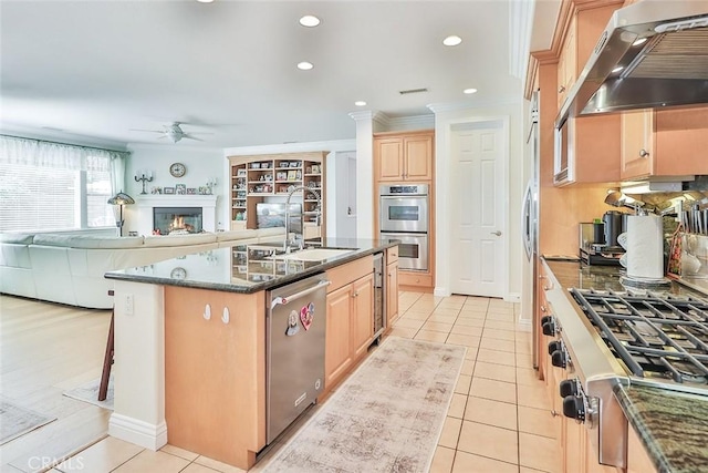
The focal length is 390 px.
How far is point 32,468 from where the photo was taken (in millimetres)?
1762

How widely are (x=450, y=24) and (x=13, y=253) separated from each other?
229 inches

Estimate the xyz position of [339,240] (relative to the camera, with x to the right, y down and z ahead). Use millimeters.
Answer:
(-145, 43, 3746)

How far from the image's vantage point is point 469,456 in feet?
6.07

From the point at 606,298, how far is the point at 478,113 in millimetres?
4102

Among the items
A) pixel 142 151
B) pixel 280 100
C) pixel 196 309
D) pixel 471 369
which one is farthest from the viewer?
pixel 142 151

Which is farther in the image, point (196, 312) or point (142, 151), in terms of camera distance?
point (142, 151)

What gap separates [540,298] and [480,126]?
310 cm

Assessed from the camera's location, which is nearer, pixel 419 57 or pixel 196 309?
pixel 196 309

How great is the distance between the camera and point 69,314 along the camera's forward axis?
4.30 m

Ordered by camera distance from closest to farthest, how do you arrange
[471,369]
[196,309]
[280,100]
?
1. [196,309]
2. [471,369]
3. [280,100]

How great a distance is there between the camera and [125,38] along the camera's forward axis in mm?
3154

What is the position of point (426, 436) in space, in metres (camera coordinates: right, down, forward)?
(0.38, 1.04, 2.00)

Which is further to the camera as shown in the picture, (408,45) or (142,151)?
(142,151)

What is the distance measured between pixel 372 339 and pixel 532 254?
1.41 m

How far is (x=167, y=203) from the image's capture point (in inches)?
335

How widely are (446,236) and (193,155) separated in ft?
20.5

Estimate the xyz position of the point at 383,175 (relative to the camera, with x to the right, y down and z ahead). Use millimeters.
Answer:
(428, -888, 5629)

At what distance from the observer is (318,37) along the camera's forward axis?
3.13 metres

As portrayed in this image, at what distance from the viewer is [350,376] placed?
2.72 metres

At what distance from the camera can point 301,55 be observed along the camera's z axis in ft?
11.5

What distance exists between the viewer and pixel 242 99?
488cm

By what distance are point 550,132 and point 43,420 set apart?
141 inches
